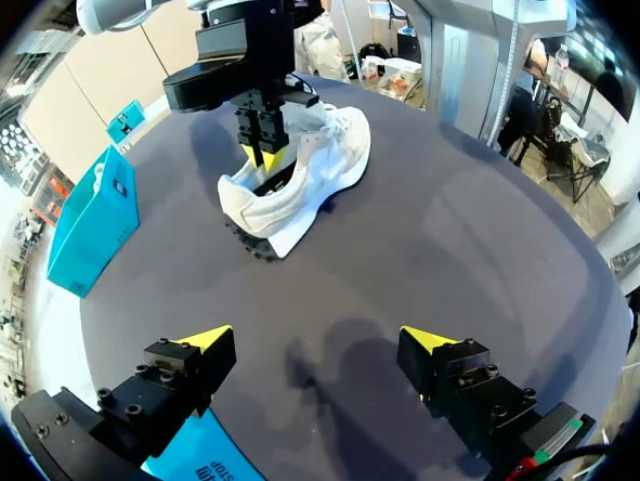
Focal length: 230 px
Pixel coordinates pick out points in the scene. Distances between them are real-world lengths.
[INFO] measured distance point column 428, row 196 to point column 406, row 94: 197.5 cm
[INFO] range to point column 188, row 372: 5.8 cm
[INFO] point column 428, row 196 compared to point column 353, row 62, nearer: Point column 428, row 196
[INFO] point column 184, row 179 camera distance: 44.5 cm
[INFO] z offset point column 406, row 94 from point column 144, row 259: 132.6 cm
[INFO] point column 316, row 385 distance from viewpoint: 21.7 cm
